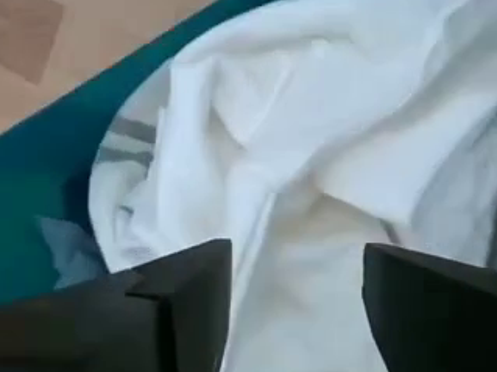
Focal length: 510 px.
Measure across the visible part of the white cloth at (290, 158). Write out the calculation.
Actual span ≈ 13.8 cm
Edge pixels: (136, 95), (488, 240)
Span in the image = √((488 - 136)² + (240 - 95)²) = 381 px
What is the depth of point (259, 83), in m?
0.167
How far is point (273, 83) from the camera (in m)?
0.167
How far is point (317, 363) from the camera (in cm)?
17.0
